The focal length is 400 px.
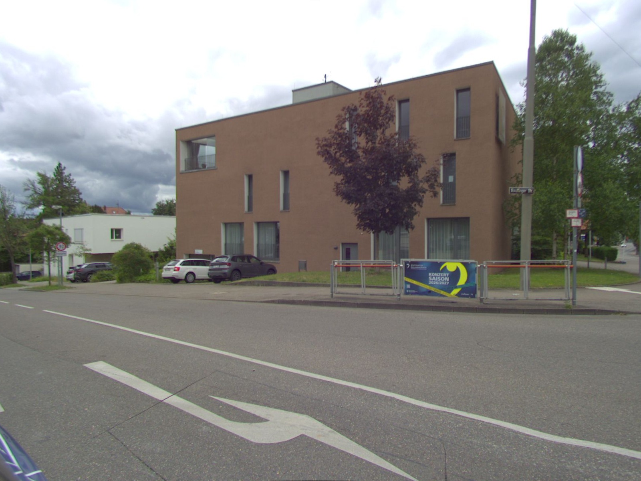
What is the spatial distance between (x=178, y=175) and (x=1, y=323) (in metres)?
22.4

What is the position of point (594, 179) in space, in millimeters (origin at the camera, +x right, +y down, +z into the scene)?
(12791, -2772, 18732)

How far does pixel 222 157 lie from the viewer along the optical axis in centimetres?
2864

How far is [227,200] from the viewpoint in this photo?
28.4 metres

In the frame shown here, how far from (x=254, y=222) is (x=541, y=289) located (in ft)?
60.9

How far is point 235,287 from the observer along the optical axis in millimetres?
18388

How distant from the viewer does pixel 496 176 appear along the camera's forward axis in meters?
20.5

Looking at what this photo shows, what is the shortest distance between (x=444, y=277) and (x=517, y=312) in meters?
1.83

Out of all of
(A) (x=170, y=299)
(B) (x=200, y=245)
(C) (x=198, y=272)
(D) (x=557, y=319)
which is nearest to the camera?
(D) (x=557, y=319)

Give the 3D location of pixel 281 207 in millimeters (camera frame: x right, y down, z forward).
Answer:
(-2596, -2119, 26077)

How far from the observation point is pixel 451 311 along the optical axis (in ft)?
31.5

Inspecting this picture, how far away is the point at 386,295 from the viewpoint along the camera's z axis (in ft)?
36.0

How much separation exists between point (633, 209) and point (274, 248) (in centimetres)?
1920

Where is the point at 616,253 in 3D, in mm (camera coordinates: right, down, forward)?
(26977, 1128, 36616)

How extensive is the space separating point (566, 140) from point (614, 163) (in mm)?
2300

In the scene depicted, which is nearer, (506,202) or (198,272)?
(506,202)

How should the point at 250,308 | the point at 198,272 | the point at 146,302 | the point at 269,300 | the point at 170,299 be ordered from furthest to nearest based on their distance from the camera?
the point at 198,272 → the point at 170,299 → the point at 146,302 → the point at 269,300 → the point at 250,308

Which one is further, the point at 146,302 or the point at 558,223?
the point at 558,223

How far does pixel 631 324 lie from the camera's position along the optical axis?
7.67 metres

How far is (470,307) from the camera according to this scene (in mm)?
9473

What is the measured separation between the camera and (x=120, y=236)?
6076 centimetres

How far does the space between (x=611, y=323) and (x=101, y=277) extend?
3555 cm

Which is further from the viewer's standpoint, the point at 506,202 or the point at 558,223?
the point at 506,202
